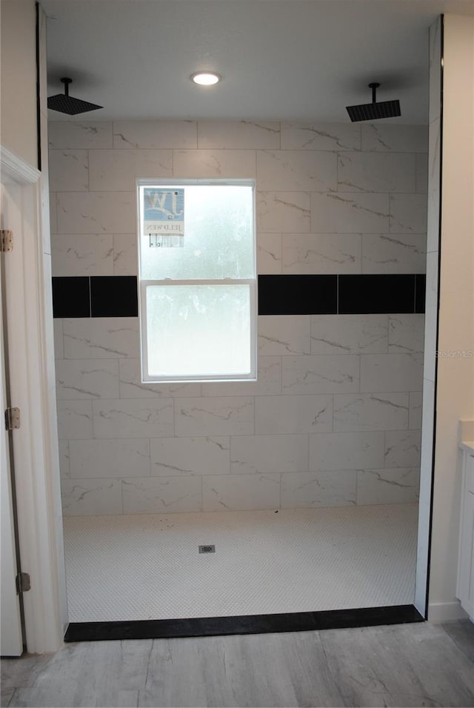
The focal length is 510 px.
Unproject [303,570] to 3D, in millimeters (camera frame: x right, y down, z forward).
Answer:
(386, 1262, 2951)

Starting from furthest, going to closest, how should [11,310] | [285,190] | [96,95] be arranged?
[285,190] → [96,95] → [11,310]

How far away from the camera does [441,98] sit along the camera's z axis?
2.31m

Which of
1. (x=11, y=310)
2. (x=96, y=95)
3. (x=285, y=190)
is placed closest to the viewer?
(x=11, y=310)

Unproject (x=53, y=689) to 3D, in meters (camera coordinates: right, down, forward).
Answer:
(-0.74, 1.35, 2.04)

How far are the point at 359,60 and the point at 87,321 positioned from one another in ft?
7.80

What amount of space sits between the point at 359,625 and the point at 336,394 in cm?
170

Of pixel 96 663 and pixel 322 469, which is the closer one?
pixel 96 663

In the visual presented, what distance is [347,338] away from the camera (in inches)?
149

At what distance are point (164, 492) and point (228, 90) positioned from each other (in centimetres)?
275

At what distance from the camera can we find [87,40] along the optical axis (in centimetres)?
243

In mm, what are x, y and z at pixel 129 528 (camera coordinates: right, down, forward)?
(-753, 1219, 3541)

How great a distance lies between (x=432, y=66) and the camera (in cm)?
239

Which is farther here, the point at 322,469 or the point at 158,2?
the point at 322,469

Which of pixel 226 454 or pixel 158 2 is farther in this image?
pixel 226 454

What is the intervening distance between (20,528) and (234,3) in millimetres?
2463

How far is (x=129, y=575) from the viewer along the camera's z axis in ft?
9.59

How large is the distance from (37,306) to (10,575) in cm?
116

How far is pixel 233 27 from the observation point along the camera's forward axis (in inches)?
92.7

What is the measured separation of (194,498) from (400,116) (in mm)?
3107

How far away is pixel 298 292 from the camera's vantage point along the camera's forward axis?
3.71 m

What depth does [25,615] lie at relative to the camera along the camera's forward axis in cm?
226

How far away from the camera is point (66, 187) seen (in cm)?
356
